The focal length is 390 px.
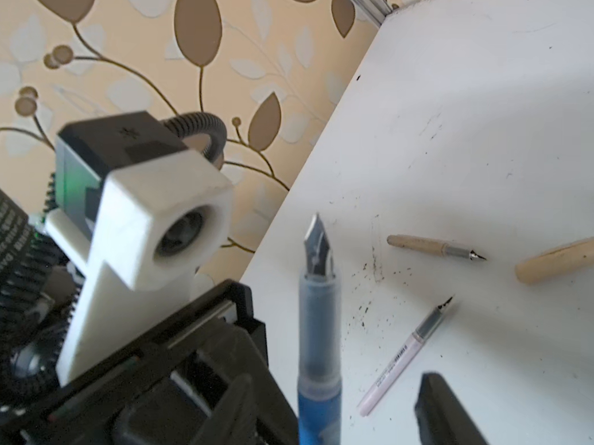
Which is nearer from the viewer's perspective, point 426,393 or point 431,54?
point 426,393

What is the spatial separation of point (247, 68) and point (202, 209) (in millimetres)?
664

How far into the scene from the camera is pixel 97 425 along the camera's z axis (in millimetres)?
132

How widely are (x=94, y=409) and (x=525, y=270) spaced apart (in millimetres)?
260

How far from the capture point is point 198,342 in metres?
0.161

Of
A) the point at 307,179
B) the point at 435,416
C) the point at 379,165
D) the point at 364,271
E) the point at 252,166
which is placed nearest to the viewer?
the point at 435,416

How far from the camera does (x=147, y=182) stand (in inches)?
4.17

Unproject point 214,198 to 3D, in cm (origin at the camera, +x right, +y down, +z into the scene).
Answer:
(-2.3, -0.7, 11.5)

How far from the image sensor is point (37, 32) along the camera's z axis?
1.968 feet

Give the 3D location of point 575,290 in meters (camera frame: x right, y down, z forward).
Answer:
(0.181, 0.041, 0.239)

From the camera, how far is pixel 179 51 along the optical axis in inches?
26.48

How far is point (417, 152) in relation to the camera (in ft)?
1.452

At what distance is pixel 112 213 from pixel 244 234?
0.677m

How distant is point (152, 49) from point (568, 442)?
71.2cm

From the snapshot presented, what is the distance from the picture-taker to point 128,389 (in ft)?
0.467

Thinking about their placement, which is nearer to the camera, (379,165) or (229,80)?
(379,165)

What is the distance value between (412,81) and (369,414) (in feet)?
1.329

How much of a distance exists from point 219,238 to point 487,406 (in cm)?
22.8

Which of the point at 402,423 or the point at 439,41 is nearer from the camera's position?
the point at 402,423

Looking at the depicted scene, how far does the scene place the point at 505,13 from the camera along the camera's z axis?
417 mm

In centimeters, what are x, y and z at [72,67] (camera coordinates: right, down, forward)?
(-35.0, -23.2, 62.5)

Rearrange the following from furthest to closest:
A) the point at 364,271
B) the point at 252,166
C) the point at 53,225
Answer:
1. the point at 252,166
2. the point at 364,271
3. the point at 53,225

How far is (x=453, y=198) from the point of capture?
363 mm
